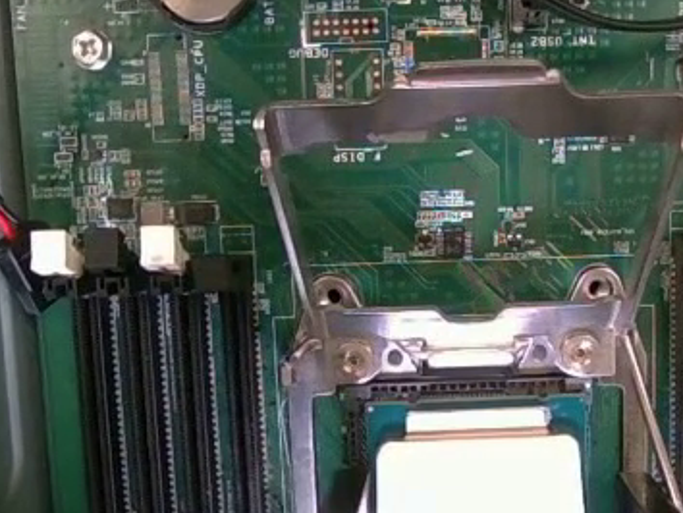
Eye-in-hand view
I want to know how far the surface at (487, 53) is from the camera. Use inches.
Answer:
About 6.0 in
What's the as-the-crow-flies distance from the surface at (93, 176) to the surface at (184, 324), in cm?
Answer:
About 3.6 cm
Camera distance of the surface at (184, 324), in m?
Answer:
About 0.162 m
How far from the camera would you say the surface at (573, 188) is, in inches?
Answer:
About 6.0 in
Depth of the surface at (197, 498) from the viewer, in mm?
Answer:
About 165 mm
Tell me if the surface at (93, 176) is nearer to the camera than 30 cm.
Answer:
Yes
